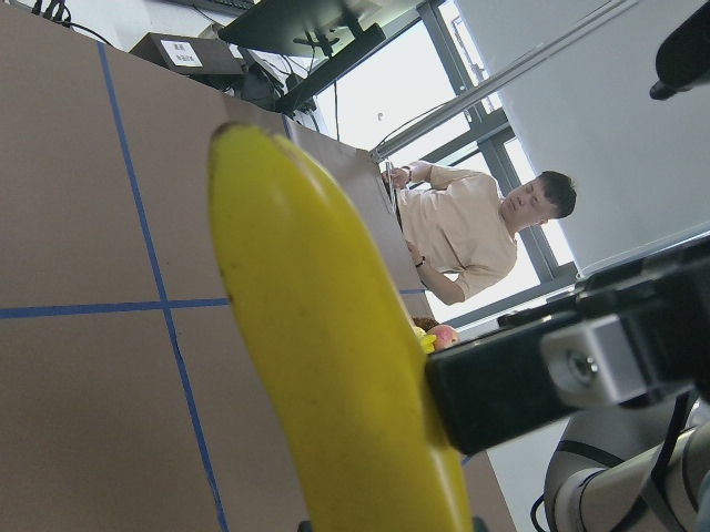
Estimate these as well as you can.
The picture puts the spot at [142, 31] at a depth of 0.972 meters.
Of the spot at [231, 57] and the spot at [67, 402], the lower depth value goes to the spot at [67, 402].
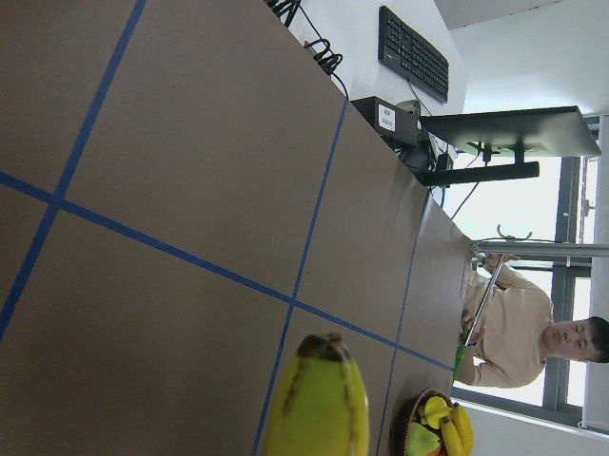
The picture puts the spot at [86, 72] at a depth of 0.457 meters.
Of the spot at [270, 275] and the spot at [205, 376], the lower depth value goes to the spot at [205, 376].
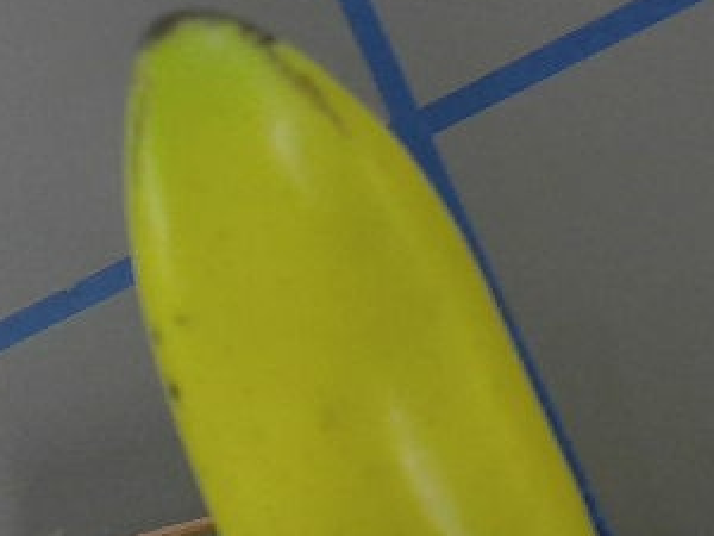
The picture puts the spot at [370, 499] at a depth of 0.125 meters.
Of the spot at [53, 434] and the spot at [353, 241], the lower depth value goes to the spot at [353, 241].
